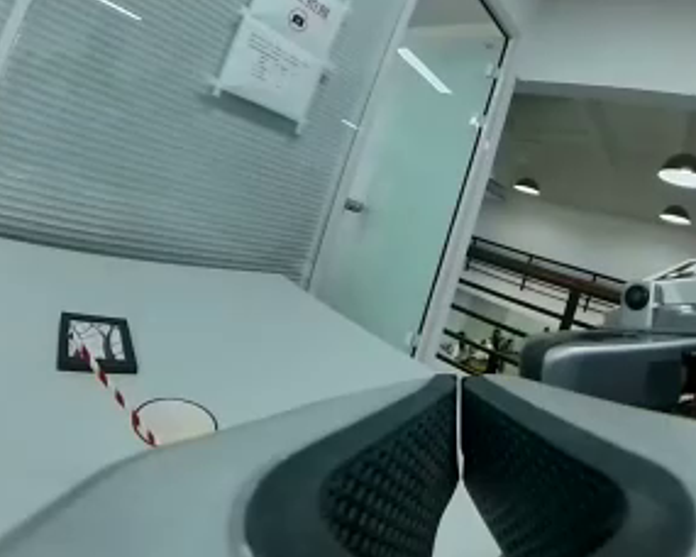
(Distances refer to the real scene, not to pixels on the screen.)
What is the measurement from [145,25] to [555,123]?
574.0cm

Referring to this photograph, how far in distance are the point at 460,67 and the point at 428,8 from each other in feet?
1.81

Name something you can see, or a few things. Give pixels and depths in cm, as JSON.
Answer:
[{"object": "cup", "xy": [177, 423], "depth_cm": 35.9}]

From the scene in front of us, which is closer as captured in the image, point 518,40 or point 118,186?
point 118,186

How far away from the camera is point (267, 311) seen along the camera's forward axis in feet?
3.13

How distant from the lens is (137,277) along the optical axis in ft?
2.90

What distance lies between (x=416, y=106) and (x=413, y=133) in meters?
0.17

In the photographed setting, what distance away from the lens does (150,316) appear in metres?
0.73

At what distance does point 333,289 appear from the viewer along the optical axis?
2574 mm

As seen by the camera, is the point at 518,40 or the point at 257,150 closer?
the point at 257,150

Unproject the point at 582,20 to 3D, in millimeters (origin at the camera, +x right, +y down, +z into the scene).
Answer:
(1423, -1632, 1639)

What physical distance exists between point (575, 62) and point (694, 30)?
76.9cm

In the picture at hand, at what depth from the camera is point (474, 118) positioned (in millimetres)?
1969

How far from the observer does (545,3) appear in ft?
5.93

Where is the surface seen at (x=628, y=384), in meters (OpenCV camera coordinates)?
(0.120, 0.054, 0.134)

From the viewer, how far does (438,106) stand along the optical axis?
203.6 centimetres

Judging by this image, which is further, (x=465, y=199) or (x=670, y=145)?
(x=670, y=145)

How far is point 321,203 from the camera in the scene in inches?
55.87
